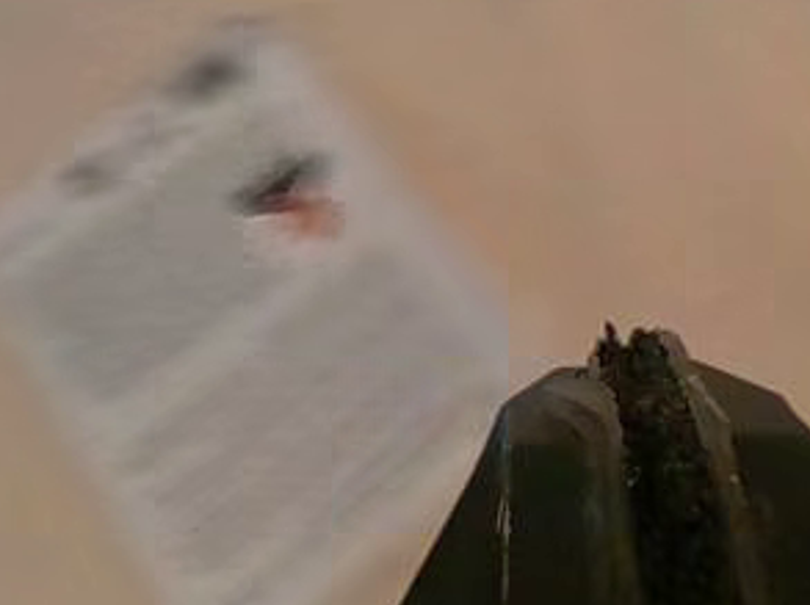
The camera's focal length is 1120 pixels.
The booklet at x=233, y=327 width? Reply in plain English.
About 0.122 metres across.
Tell me how far into the scene the booklet at x=233, y=327 sits, measured from the camera. Reply in plain English.
0.329 metres.
